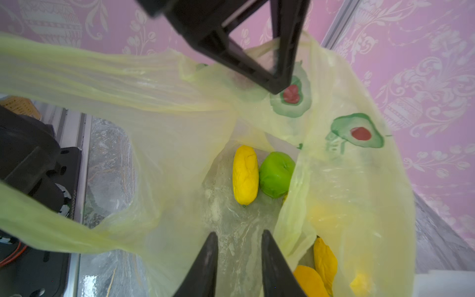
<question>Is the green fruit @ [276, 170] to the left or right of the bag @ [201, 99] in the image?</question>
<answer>right</answer>
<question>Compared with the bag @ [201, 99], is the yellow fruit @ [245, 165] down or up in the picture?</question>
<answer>down</answer>
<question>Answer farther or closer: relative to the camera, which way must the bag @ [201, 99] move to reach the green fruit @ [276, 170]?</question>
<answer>farther</answer>
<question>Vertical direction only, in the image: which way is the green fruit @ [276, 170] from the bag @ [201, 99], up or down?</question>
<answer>down</answer>
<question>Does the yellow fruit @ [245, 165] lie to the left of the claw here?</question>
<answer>Nope.</answer>
